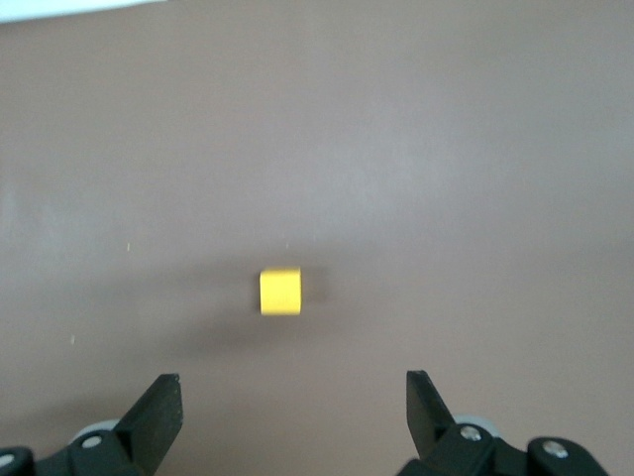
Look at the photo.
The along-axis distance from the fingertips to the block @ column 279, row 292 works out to 31.8 cm.
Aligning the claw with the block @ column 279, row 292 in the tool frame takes 3.6 cm to the left and 4.4 cm down.
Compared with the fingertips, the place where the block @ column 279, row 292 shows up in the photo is higher.
